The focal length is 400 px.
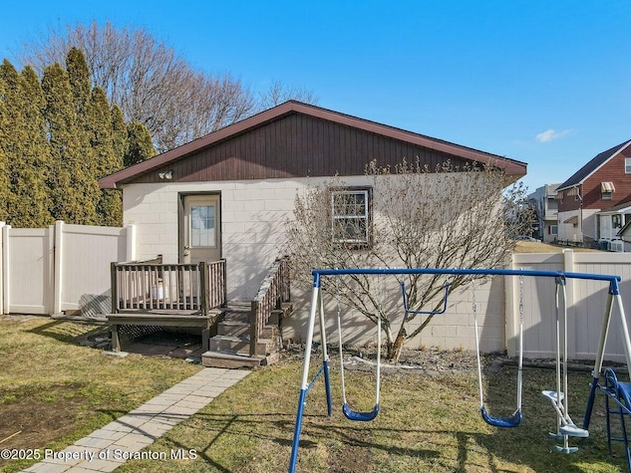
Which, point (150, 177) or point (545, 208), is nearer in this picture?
point (150, 177)

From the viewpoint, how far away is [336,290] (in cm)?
660

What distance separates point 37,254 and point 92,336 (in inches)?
118

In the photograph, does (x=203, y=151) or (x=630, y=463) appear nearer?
(x=630, y=463)

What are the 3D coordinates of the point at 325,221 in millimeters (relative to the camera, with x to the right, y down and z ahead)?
(176, -260, 6992)

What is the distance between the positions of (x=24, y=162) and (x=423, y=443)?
40.5 feet

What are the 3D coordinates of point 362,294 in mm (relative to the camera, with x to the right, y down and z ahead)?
(824, 1013, 7037)

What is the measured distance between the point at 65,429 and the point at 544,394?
466 cm

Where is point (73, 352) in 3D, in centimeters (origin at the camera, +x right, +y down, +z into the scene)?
(-416, 199, 692)

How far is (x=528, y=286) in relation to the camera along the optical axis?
265 inches

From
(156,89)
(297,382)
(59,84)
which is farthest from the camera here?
(156,89)

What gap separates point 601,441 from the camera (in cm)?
390

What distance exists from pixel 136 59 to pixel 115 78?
1.52 meters

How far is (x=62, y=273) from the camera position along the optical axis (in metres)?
9.16

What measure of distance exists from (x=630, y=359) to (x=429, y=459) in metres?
1.80

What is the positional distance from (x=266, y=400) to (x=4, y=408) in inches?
117

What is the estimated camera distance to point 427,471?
3364 millimetres

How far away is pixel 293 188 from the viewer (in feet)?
25.6

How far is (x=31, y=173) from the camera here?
36.7 ft

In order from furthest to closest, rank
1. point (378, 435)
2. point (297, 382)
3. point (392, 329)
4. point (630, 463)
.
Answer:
point (392, 329), point (297, 382), point (378, 435), point (630, 463)

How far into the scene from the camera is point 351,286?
7.10 metres

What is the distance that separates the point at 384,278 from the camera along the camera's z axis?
728cm
